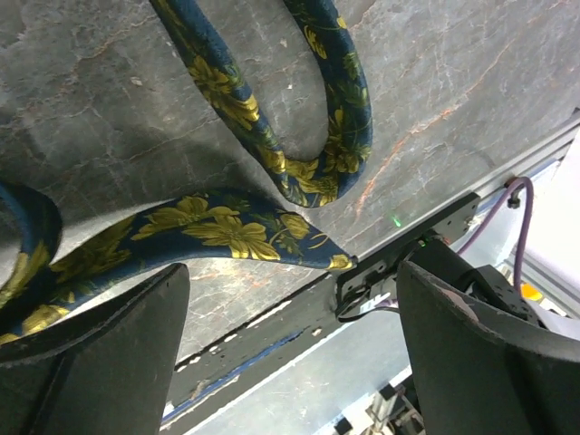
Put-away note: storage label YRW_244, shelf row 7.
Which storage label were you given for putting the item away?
The storage label is YRW_244.
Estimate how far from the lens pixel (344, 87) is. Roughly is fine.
20 centimetres
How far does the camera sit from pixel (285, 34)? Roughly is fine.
19 centimetres
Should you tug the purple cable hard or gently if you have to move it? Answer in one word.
Gently
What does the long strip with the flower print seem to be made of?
Fabric
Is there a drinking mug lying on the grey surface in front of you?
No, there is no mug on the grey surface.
